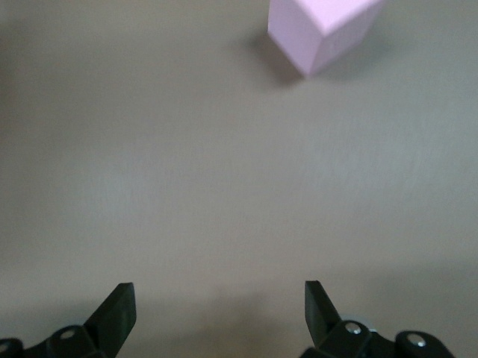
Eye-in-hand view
Q1. Could you tell me the side and height adjustment to line the gripper up with the pink block? I need it in cm.
A1. Right by 6.3 centimetres, up by 15.8 centimetres.

Q2. In the approach direction, what's the distance between the fingertips and the pink block? I need it in cm.
A2. 5.5 centimetres.

